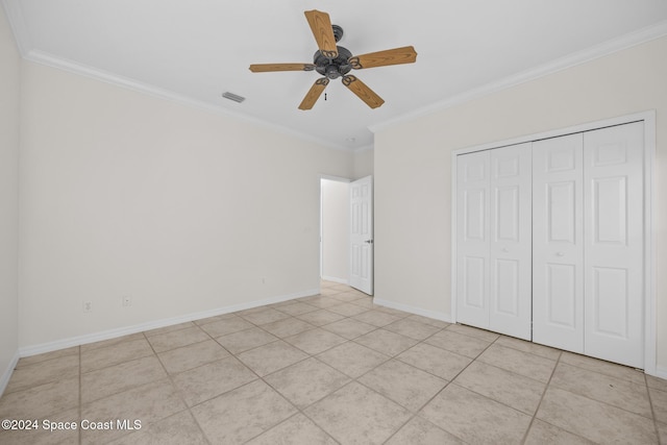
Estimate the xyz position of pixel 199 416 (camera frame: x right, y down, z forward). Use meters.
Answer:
(-0.91, 1.32, 1.89)

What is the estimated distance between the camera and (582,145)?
9.15ft

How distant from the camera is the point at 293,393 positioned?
2146 mm

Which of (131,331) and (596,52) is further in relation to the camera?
(131,331)

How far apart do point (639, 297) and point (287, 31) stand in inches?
156

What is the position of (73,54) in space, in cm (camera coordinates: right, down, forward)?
(-262, -169, 279)

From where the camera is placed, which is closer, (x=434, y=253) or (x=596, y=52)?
(x=596, y=52)

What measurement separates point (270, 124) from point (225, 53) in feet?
5.96

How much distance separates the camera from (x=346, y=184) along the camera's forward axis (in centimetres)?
630

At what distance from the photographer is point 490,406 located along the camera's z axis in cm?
200

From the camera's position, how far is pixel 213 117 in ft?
13.1

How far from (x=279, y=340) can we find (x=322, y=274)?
373 centimetres

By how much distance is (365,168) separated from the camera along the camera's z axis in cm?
587

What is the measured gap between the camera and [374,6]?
2.17m

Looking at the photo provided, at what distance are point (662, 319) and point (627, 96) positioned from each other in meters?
2.01

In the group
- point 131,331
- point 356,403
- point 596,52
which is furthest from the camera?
point 131,331

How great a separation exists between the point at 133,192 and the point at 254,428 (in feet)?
9.74

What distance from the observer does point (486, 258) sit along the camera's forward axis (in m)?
3.45

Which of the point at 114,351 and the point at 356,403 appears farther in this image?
the point at 114,351

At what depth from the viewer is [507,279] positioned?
3.29m

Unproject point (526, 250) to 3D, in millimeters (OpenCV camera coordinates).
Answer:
(2189, 319, 3135)

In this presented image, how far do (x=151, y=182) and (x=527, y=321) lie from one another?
4749 mm

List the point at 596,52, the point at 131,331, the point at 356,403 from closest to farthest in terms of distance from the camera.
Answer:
the point at 356,403 < the point at 596,52 < the point at 131,331
